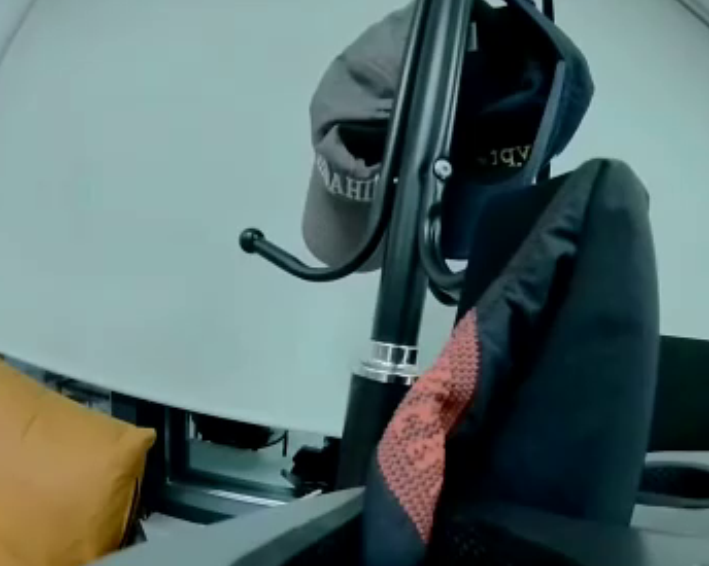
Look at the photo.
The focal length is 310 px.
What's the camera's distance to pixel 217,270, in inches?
23.0 in
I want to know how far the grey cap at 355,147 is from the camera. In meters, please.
0.249 m
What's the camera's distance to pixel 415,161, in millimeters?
193 mm
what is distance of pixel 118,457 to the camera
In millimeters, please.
342 mm
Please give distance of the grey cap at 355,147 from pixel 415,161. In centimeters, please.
7.5 cm
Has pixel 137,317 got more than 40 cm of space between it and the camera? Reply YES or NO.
YES
